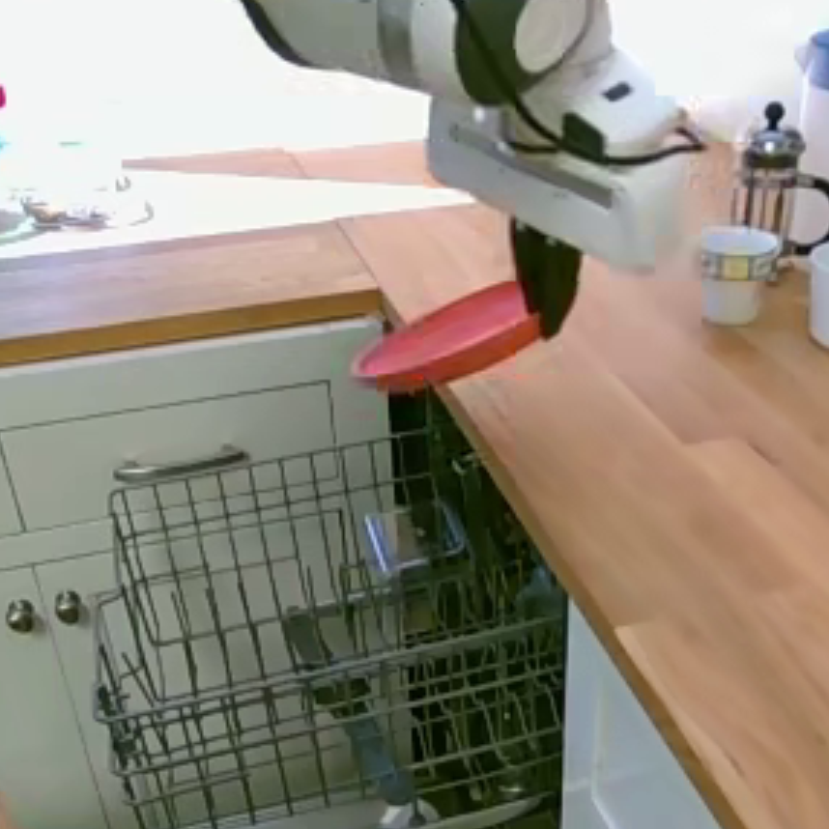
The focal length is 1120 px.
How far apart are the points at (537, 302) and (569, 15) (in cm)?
24.7
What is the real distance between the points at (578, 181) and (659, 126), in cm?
6.6
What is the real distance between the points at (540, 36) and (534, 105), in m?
0.083
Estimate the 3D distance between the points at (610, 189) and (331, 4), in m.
0.200
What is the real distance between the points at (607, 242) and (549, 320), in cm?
11.0
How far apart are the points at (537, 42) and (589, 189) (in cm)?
13.5
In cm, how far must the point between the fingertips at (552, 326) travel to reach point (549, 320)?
2.1
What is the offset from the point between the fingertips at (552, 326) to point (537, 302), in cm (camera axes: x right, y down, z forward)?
-1.1, -1.3, -2.3
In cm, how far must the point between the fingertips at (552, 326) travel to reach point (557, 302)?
3.5
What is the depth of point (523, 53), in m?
0.568
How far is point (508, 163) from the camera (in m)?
0.734
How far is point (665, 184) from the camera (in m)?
0.676
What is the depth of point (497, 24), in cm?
54.6
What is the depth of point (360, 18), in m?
0.567
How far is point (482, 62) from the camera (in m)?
0.557
